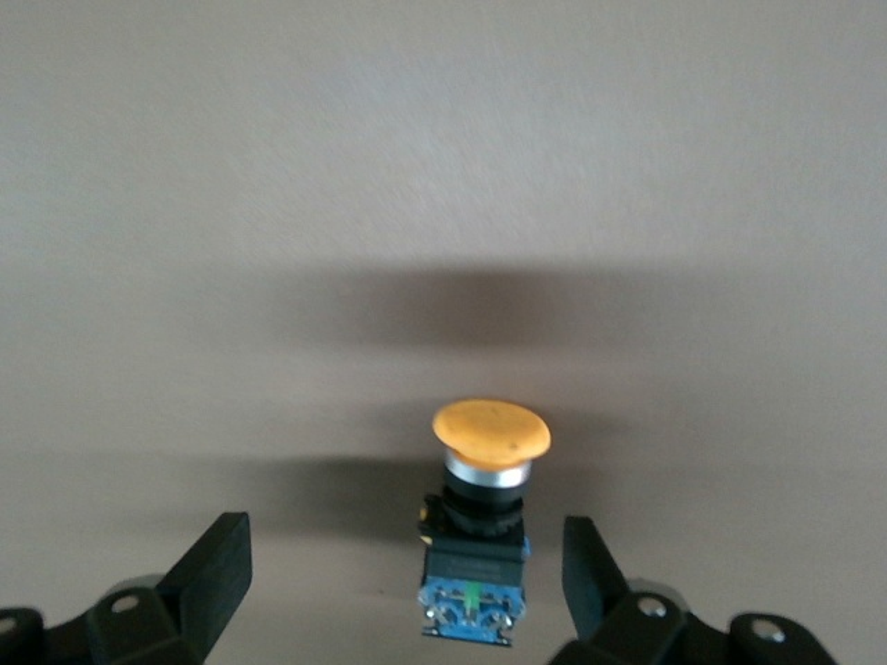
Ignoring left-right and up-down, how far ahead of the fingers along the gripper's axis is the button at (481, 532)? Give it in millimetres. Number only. 15
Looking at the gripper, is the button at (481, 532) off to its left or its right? right
